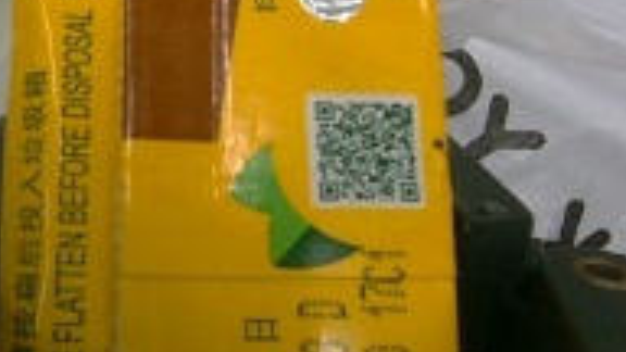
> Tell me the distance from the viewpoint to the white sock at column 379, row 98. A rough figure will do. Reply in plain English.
There isn't a white sock in this view.
> Where in the image can you see a carton?
column 229, row 216
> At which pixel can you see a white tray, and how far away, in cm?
There isn't a white tray in this view.
